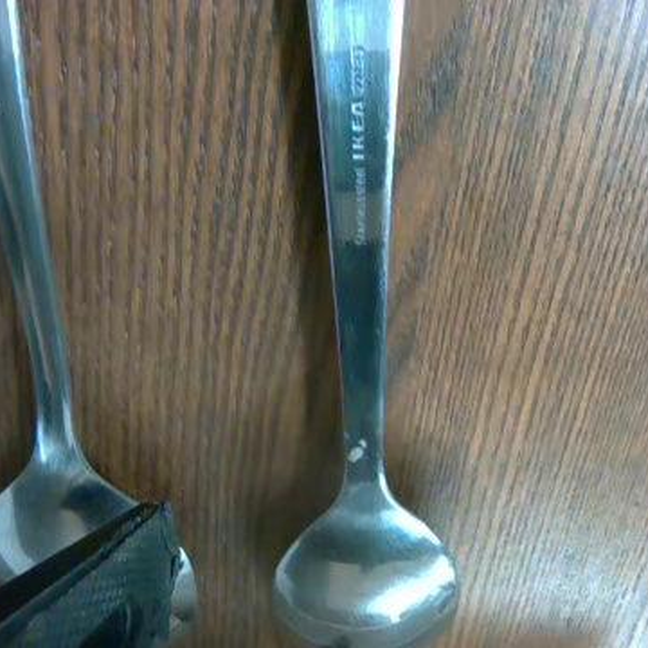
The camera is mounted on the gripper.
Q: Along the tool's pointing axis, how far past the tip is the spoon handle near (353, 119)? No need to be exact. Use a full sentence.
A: Ignoring sideways offset, the spoon handle near (353, 119) is ahead of the fingertips along the tool axis by 31 millimetres.
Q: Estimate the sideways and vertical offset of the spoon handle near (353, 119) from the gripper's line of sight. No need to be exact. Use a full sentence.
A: Getting the TCP in line with the spoon handle near (353, 119) takes 10 millimetres left and 61 millimetres up.
